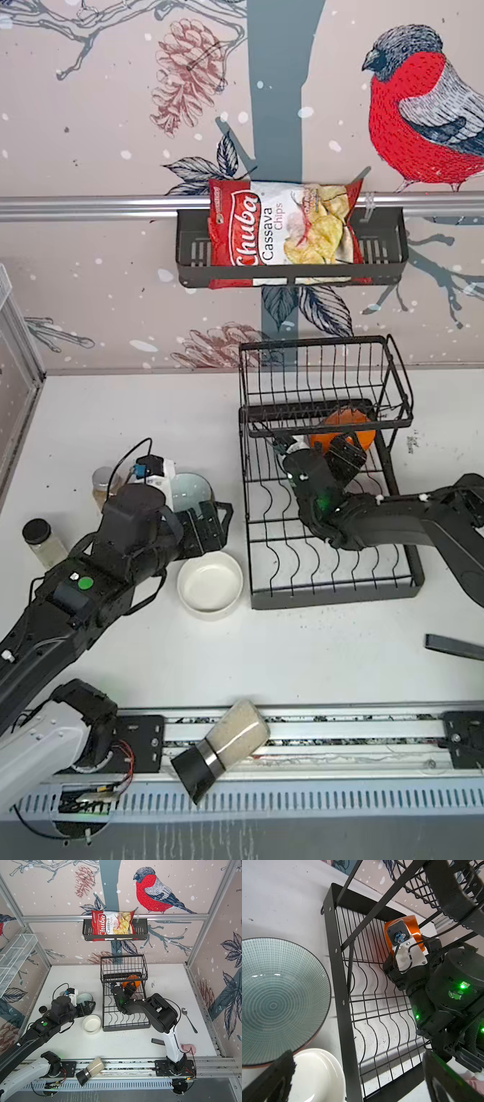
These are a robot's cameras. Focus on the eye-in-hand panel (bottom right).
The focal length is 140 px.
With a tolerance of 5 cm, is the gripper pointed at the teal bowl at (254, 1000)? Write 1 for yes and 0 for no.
0
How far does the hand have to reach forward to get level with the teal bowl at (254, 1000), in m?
The teal bowl at (254, 1000): 0.064 m.
